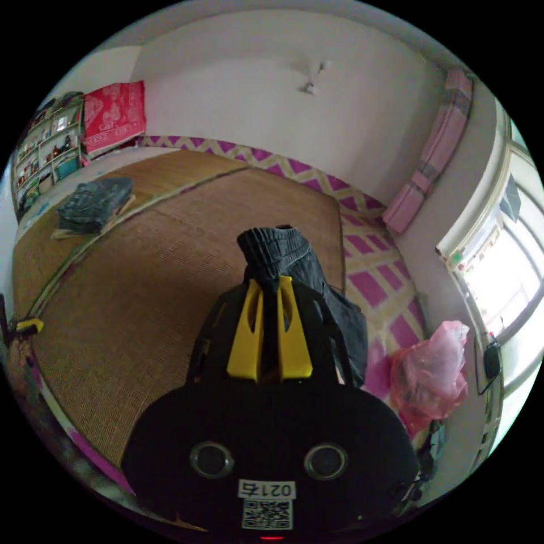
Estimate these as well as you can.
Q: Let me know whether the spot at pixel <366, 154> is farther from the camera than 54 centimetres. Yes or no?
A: yes
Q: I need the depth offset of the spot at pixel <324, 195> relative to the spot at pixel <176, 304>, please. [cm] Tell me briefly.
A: I'd say 116.1 centimetres.
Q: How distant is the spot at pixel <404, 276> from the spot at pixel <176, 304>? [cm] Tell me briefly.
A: Close to 171.3 centimetres.
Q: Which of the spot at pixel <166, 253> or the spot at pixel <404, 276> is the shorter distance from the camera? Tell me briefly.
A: The spot at pixel <166, 253>.
